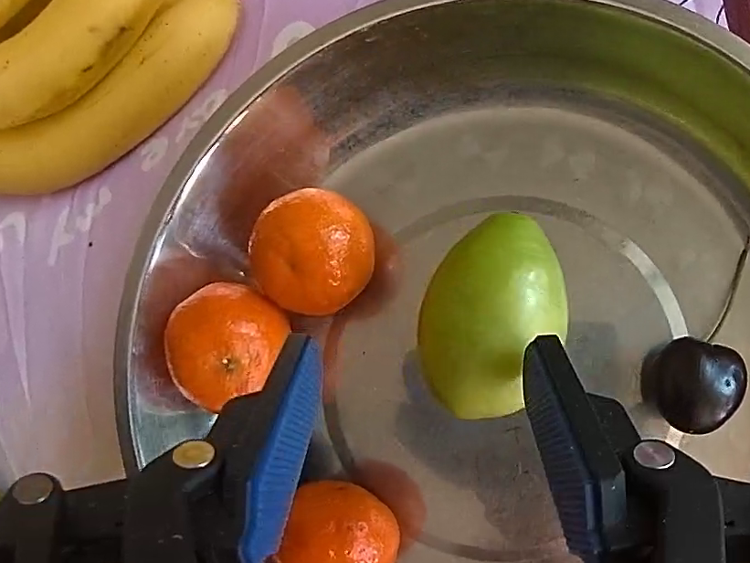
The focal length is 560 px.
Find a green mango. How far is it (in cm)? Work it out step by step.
Position in the image: (495, 292)
Edges: (441, 400), (543, 233)
Size in pixels = sqrt((543 - 441)^2 + (400 - 233)^2) = 196 px
True size ≈ 4.8 cm
Distance from the camera = focal length * true size / size in pixels = 560 * 4.8 / 196 = 13.7 cm
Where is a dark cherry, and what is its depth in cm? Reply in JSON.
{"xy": [692, 378], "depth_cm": 12.8}
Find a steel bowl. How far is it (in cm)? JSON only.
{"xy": [596, 111], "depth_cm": 17.0}
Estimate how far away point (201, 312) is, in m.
0.149
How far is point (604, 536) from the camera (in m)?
0.065
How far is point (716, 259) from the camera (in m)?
0.151
